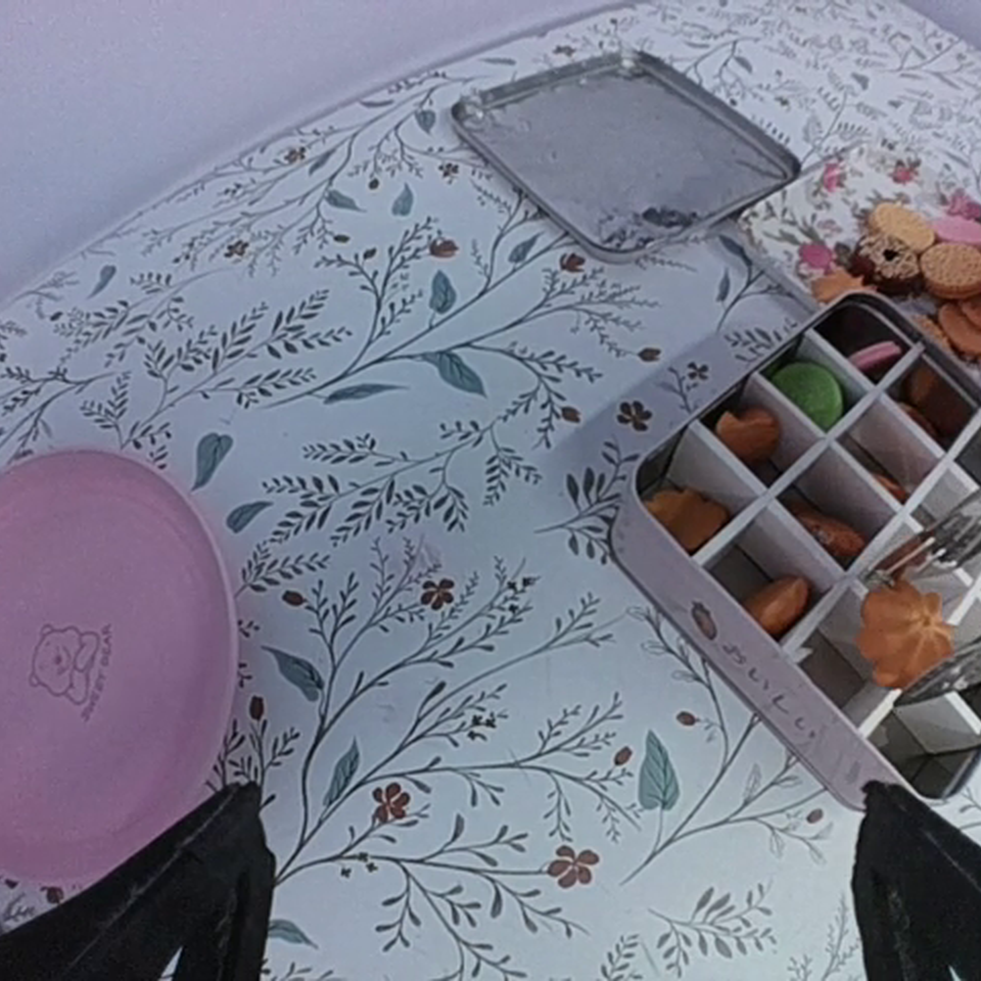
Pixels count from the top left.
<question>Which half of the picture (right or left) would you mask so that the round golden cookie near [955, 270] stays visible?
A. right
B. left</question>
<answer>B</answer>
<question>Could the gripper sweep through the whole left half of the photo and hit the pink plate near [72, 608]?
A. no
B. yes</question>
<answer>B</answer>
<question>Does the pink plate near [72, 608] lie within pixel columns 0 to width / 2?
A. yes
B. no</question>
<answer>A</answer>
